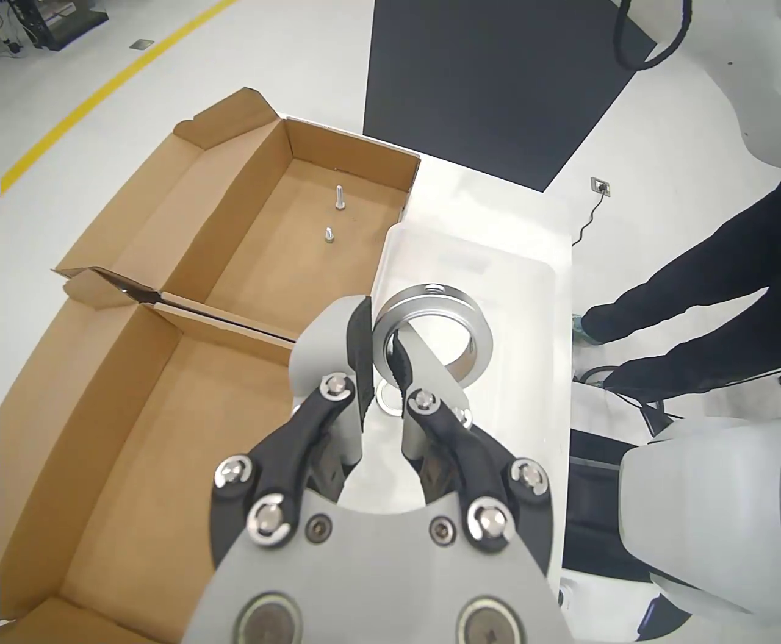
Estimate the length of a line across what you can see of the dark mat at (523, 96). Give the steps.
Physical span ≈ 77.8 cm
Opposite edges: (366, 96), (618, 96)
Span in pixels = 618 - 366 = 252 px
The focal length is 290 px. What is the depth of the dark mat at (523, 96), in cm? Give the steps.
Distance from the camera = focal length × physical span / span in pixels = 290 × 77.8 / 252 = 89.5 cm
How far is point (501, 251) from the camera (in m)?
0.33
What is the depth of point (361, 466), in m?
0.32
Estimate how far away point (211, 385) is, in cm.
32.7
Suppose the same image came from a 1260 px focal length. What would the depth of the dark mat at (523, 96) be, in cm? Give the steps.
Distance from the camera = focal length × physical span / span in pixels = 1260 × 77.8 / 252 = 389.0 cm
